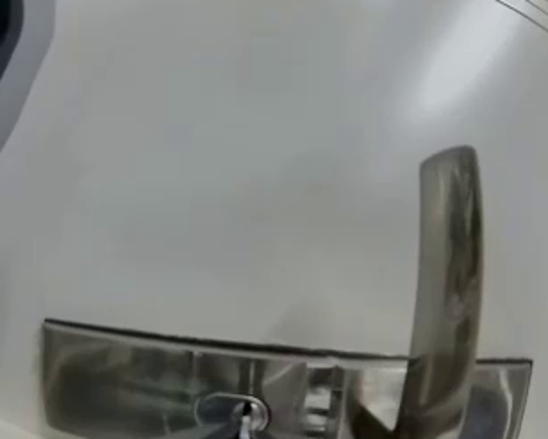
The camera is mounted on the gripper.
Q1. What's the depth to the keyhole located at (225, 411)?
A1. ~4.2 inches.

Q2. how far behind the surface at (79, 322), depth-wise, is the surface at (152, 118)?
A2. ~1.7 inches.

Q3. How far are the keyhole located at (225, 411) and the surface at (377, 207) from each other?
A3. ~5.4 inches.

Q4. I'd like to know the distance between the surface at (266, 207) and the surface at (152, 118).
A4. ~3.8 inches.

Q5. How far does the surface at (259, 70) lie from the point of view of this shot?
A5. ~7.2 inches.

